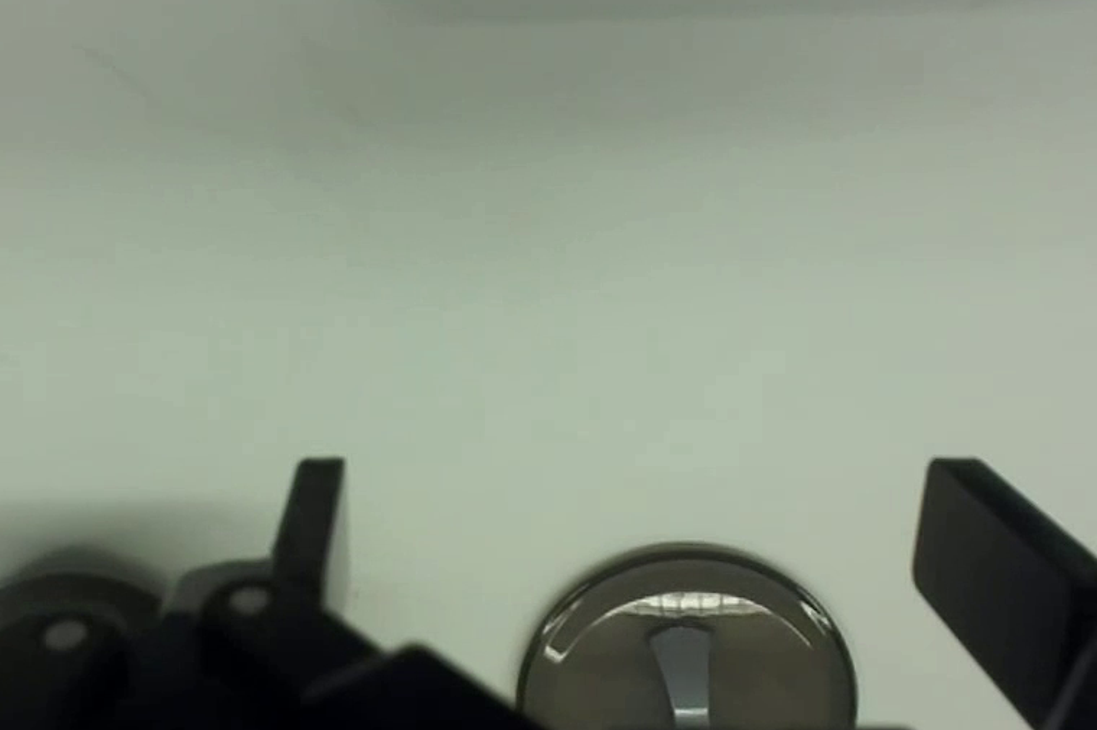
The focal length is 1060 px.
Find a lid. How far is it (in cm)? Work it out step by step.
Pixel: (687, 645)
Endpoints: (530, 651), (837, 633)
Apparent size = sqrt((837 - 530)**2 + (651 - 633)**2) = 308 px
Real size ~ 10.2 cm
Depth = focal length * real size / apparent size = 1060 * 10.2 / 308 = 35.1 cm
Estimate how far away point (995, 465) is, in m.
0.34
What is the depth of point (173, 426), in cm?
35.3
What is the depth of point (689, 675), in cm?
35.5
